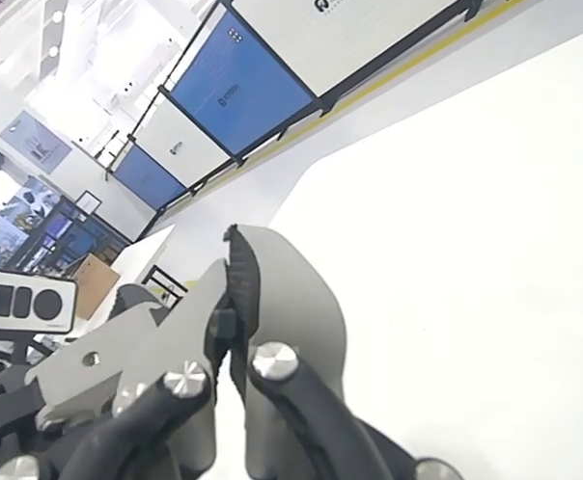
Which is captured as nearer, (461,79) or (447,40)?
(461,79)

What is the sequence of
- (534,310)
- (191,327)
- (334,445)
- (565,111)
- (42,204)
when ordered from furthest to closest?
(42,204)
(565,111)
(534,310)
(191,327)
(334,445)

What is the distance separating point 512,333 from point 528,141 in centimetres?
18.4

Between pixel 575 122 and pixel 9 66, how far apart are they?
6.183 metres

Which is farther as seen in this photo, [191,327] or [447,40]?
[447,40]

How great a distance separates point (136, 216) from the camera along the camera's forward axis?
486.0 centimetres

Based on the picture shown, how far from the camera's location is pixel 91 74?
5.529 meters

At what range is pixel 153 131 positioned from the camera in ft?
14.623

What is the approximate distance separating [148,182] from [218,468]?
5.032 meters

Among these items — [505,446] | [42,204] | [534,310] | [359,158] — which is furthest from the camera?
[42,204]

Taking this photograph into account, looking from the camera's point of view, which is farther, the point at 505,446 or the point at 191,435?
the point at 505,446

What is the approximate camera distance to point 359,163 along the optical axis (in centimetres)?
59.0

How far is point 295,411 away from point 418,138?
0.480 metres

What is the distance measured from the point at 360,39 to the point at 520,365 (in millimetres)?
2954

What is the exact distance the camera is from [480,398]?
0.817ft

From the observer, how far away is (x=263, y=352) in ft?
0.283

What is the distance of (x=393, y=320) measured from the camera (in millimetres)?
343

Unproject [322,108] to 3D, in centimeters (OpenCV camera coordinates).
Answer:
(22.6, -101.9, 342.3)

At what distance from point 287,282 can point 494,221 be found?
0.278m

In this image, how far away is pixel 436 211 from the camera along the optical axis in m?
0.395

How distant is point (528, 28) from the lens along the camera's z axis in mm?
1962

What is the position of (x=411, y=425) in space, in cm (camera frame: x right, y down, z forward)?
(7.4, 11.7, 27.0)

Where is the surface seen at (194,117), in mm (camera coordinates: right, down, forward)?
(-947, -1163, 4094)
